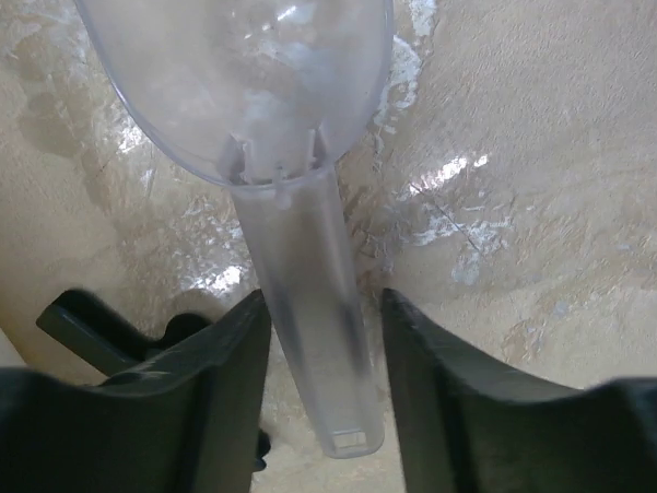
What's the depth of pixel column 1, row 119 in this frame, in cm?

12.8

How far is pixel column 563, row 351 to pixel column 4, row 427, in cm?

17.5

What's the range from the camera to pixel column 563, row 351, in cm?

16.2

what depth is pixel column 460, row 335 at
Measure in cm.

15.9

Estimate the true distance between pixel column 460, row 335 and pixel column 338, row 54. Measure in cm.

10.6

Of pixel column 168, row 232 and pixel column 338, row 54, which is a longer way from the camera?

pixel column 168, row 232

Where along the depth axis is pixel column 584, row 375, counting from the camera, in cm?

16.7

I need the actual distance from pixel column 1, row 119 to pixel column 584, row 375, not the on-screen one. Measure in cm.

22.2

